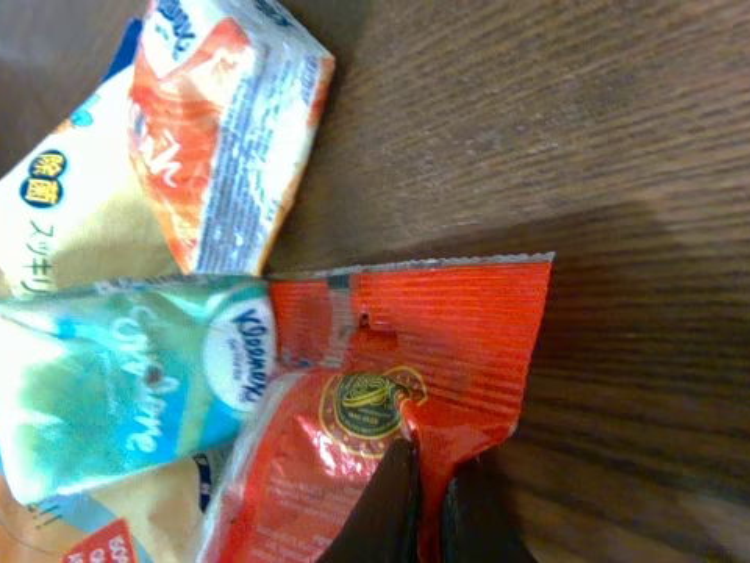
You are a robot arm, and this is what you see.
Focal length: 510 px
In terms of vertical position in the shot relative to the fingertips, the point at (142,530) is further down.
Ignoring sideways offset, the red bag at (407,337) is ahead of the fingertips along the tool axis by 1 inch.
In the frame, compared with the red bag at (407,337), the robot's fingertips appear lower.
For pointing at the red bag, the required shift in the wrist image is up.
